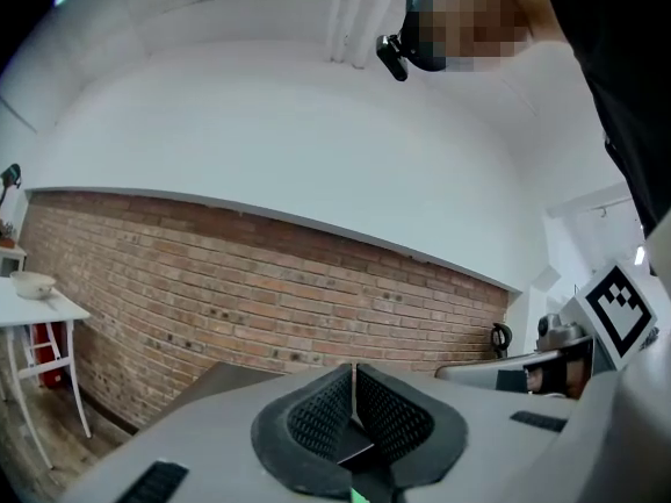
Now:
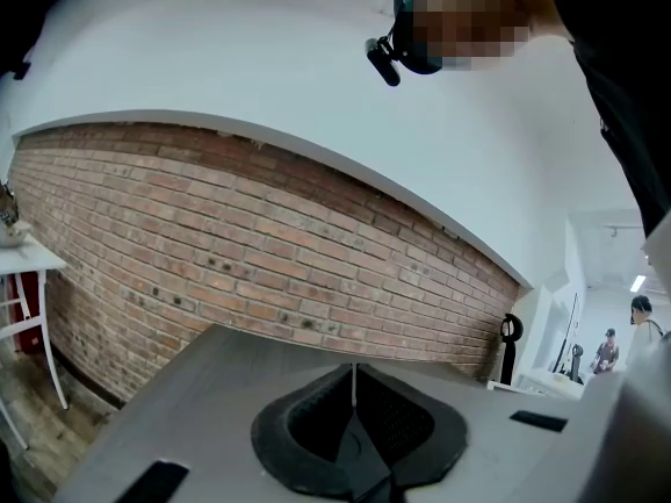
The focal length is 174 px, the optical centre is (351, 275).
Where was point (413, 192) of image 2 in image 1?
[369, 234]
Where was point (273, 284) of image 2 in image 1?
[263, 326]
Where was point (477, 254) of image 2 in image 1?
[451, 273]
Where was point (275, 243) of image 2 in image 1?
[261, 292]
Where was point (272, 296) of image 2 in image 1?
[263, 336]
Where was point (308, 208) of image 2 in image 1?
[284, 261]
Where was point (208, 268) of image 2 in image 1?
[211, 317]
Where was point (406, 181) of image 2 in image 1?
[361, 226]
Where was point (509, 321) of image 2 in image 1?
[498, 330]
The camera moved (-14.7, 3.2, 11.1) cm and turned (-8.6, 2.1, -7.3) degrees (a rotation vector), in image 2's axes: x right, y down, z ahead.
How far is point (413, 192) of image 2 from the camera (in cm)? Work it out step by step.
In image 1: (369, 234)
Lens distortion: too large to triangulate
Depth ≈ 57.2 cm
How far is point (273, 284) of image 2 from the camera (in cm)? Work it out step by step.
In image 1: (263, 326)
Lens distortion: too large to triangulate
Depth ≈ 58.6 cm
